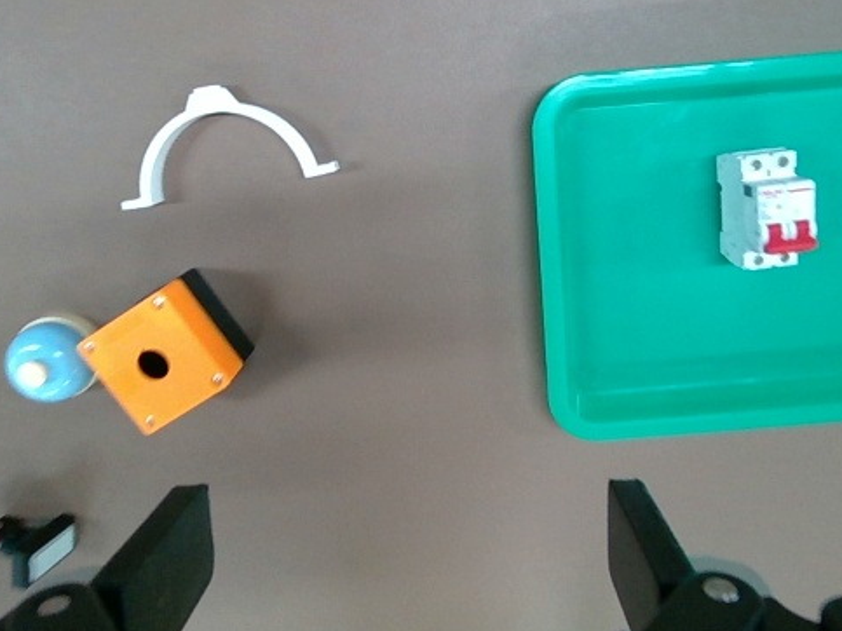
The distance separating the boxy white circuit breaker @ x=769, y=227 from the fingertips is 0.336 m.
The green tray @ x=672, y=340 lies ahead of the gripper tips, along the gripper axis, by 0.337 m.
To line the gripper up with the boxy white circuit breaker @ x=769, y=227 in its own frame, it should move 0.210 m to the right and 0.043 m up.
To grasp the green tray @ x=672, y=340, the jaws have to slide right.
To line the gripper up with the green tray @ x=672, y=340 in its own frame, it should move 0.178 m to the right and 0.049 m down.
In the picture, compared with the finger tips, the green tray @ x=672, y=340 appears higher.
